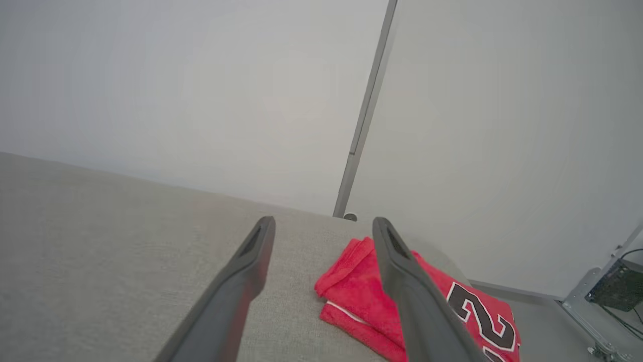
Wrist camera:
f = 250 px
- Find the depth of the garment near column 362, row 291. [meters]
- Around 0.278m
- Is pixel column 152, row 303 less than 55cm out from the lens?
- Yes
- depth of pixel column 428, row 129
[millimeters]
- Around 645mm
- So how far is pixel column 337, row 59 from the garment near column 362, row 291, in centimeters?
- Around 48.3cm
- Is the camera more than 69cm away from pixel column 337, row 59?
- No
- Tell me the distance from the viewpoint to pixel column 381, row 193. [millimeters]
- Around 719mm
